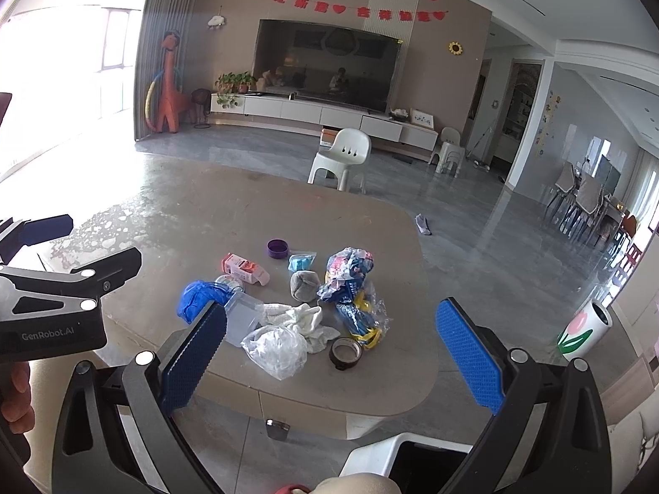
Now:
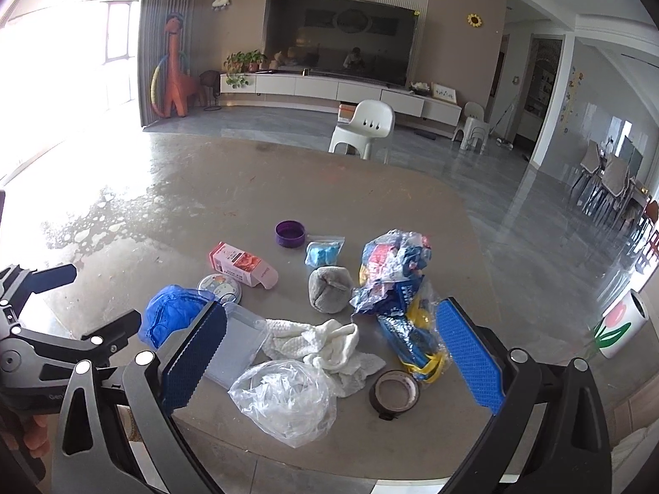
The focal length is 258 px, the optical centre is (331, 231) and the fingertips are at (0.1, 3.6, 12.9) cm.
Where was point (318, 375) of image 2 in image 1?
[296, 334]
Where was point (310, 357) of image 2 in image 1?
[291, 325]
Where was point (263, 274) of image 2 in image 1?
[260, 275]
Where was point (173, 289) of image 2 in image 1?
[201, 282]
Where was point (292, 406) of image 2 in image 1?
[280, 347]
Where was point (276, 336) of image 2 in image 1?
[269, 314]
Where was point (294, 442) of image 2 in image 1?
[280, 375]
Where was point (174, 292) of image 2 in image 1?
[204, 284]
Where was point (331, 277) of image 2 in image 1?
[305, 277]
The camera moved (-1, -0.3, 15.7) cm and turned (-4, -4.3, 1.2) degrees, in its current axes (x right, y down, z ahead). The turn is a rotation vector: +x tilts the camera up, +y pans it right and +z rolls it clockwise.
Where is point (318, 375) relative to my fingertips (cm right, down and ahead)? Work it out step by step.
Same point in image 1: (296, 334)
Lens distortion: too large to triangulate
Depth ≈ 19.6 cm
Right of the camera ≈ -1.1 cm
Down from the camera ≈ 12.3 cm
From the fingertips = (right, down, depth) - fingertips = (-1.1, 12.3, 19.6) - (0.1, 3.6, 12.9) = (-1.2, 8.7, 6.7) cm
Is that point where the fingertips would close? no
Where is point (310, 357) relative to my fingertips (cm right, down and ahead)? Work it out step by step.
Same point in image 1: (291, 325)
Lens distortion: too large to triangulate
Depth ≈ 22.8 cm
Right of the camera ≈ -2.0 cm
Down from the camera ≈ 12.2 cm
From the fingertips = (right, down, depth) - fingertips = (-2.0, 12.2, 22.8) - (0.1, 3.6, 12.9) = (-2.1, 8.6, 9.9) cm
Is that point where the fingertips would close? no
